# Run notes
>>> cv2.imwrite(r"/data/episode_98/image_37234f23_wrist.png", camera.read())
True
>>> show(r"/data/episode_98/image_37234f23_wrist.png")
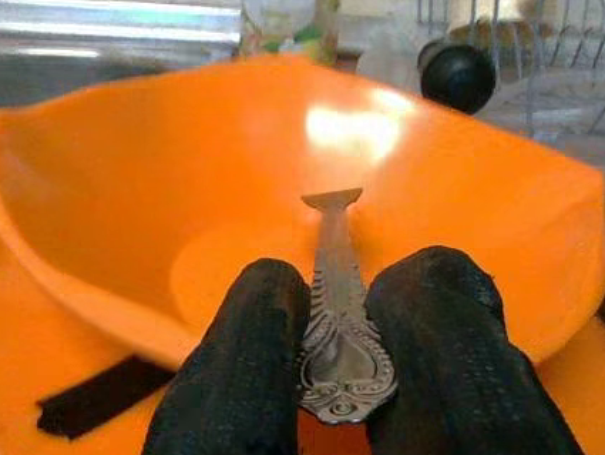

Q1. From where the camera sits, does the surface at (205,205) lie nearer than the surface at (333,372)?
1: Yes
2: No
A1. 2

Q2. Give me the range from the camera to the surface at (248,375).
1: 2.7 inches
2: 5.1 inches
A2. 1

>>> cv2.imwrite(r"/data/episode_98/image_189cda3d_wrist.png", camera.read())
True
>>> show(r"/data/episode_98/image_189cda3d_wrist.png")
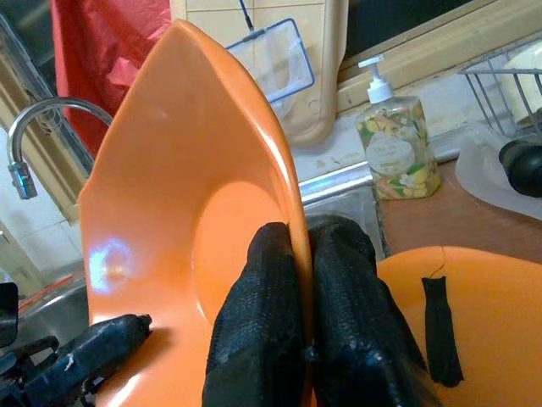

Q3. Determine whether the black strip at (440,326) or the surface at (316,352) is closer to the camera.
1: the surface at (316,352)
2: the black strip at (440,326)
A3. 1

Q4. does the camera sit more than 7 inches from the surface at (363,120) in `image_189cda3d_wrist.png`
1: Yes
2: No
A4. 1

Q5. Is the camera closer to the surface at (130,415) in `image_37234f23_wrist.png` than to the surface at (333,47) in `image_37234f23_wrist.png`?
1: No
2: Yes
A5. 2

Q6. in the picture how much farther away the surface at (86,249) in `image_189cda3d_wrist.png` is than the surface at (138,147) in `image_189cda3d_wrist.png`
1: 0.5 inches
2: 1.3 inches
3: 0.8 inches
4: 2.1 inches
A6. 2

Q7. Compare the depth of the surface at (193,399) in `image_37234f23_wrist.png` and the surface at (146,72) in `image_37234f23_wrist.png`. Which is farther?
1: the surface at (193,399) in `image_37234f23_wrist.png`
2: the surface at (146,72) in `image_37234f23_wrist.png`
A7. 2

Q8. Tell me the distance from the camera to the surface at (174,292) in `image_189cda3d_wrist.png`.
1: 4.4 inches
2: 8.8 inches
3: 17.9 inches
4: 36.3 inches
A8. 2

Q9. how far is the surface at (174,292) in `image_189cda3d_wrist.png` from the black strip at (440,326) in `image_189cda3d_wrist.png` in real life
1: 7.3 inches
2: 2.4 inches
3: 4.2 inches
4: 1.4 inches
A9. 1

